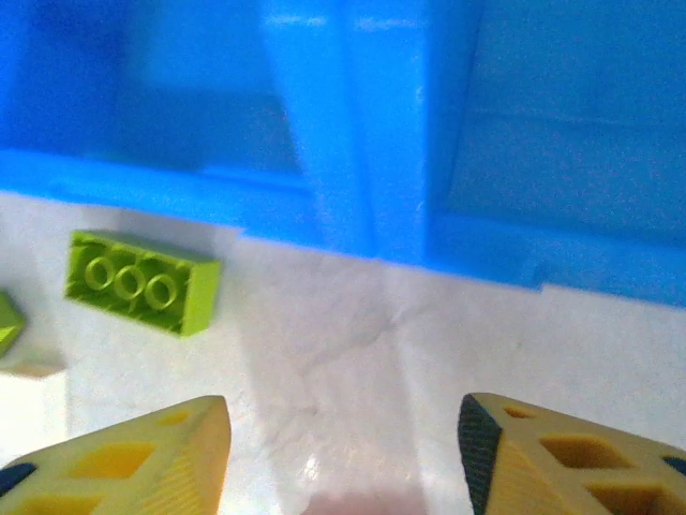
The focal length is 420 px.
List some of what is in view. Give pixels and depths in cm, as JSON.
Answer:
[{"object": "dividing wall", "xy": [354, 161], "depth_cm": 7.8}, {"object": "green brick", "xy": [139, 281], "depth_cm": 17.5}]

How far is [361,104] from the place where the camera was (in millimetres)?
65

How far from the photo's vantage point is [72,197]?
143 millimetres

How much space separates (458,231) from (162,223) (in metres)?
0.14

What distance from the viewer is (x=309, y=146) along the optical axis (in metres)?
0.08

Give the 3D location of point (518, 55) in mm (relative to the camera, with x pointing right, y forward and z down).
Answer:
(63, 146, -71)

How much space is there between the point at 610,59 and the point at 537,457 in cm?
13.7

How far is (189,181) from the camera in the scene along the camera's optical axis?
12.7 cm

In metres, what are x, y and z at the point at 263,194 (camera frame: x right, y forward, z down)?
(-0.021, 0.120, -0.018)

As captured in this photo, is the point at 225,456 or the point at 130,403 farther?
the point at 130,403

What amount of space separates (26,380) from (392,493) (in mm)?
183

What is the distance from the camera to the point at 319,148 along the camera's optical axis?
0.254 feet

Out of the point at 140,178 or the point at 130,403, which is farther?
the point at 130,403

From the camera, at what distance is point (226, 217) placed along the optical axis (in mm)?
124

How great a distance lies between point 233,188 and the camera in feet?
0.40

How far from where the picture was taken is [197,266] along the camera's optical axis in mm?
167

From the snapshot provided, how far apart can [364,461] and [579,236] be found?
127 millimetres

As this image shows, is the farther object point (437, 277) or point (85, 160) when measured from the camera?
point (437, 277)
